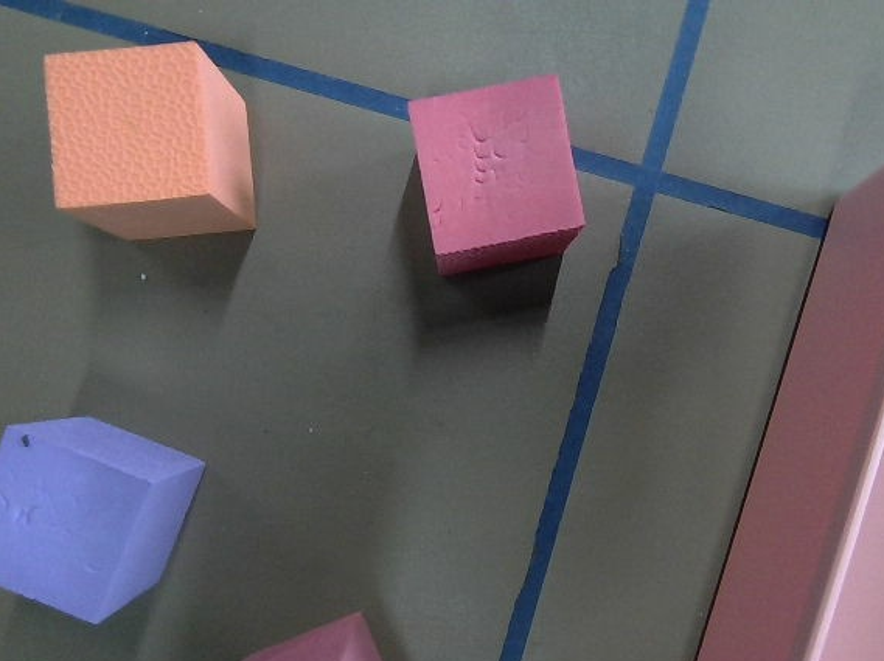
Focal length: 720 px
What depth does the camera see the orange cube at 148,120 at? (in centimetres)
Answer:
27.7cm
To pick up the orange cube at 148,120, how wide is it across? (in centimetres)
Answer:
8.1cm
